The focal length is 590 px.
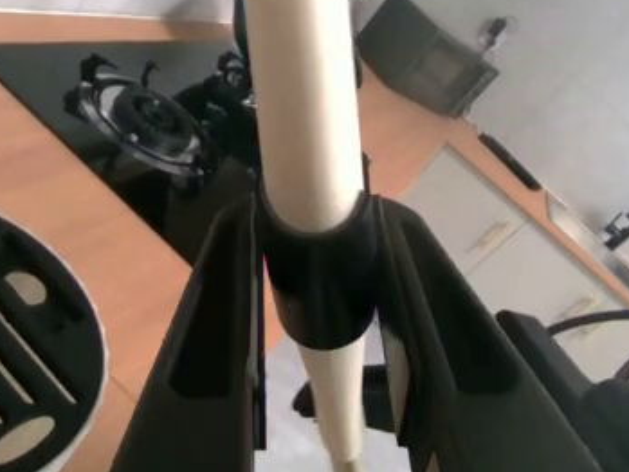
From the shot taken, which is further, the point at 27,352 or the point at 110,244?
the point at 110,244

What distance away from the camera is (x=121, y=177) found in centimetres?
63.4

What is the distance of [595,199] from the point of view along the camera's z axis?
6.576 ft

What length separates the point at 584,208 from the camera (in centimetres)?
202.2

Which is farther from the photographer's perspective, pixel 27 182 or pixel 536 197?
pixel 536 197

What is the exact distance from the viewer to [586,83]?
1911 mm

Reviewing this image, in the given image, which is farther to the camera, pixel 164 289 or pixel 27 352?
pixel 164 289

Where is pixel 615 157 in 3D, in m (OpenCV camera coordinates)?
(0.970, -0.253, 1.946)

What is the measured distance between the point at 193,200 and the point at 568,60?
1.632 meters

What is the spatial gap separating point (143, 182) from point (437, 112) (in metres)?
1.371

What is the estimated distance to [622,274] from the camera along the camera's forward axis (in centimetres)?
189.4

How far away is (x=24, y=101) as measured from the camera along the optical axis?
62.1 cm

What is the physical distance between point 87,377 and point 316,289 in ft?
0.519

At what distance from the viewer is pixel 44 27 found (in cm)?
76.2

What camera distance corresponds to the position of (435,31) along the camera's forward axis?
1.646m

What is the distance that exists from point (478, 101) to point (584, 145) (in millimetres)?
369

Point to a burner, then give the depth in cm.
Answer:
(141, 114), 71.8 cm

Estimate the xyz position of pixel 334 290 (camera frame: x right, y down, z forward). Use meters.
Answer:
(0.004, 0.010, 0.108)
